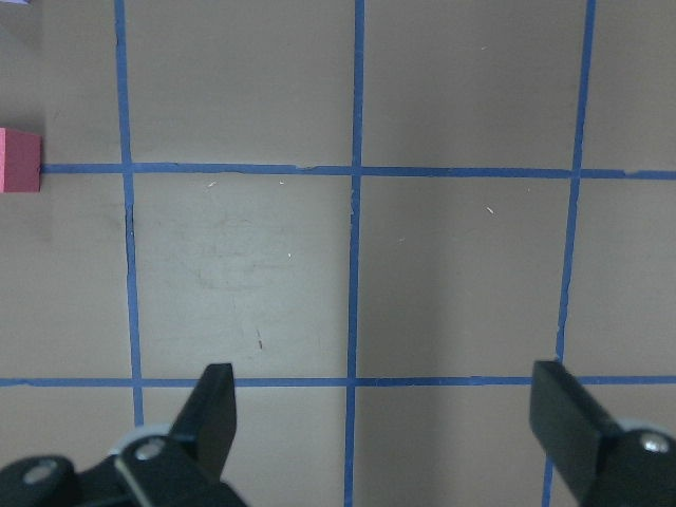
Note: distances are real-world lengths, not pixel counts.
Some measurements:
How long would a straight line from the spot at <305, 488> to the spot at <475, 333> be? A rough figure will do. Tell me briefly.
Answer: About 11 in, straight-line.
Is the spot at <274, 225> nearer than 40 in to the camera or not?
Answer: yes
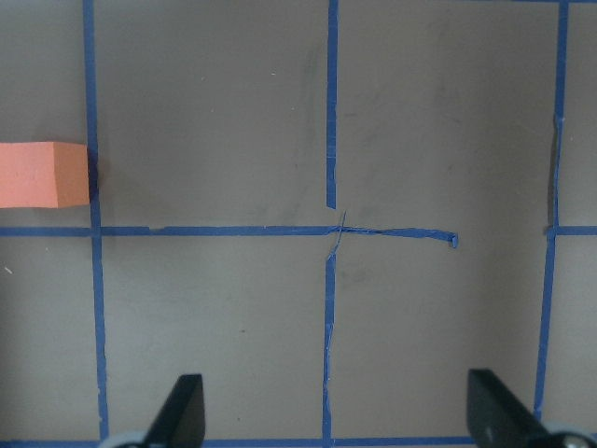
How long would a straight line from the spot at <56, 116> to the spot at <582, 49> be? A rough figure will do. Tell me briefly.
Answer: About 21 in, straight-line.
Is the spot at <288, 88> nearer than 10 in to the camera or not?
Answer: no
